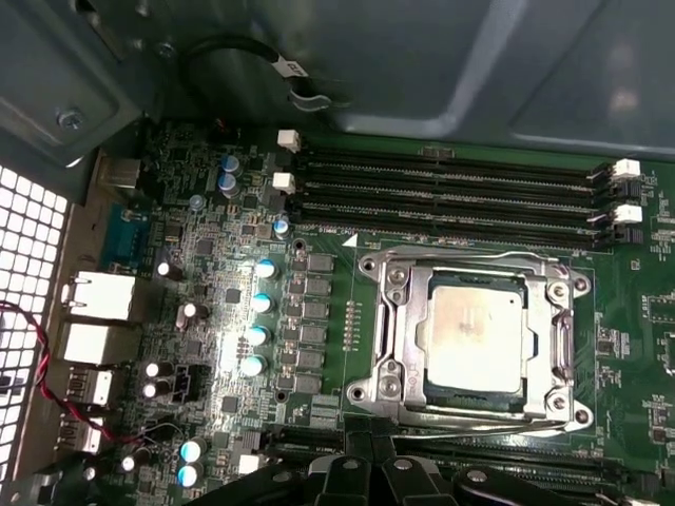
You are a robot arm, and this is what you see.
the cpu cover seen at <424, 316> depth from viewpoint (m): 0.176
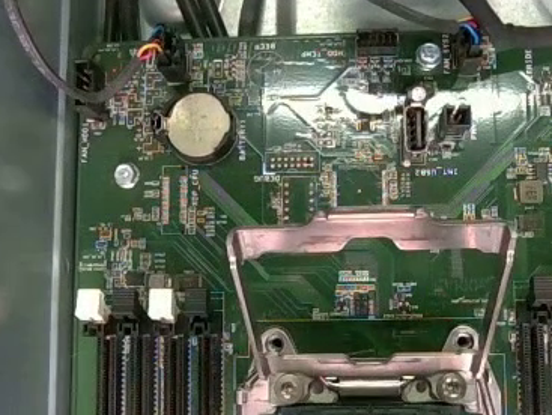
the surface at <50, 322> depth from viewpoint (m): 0.179
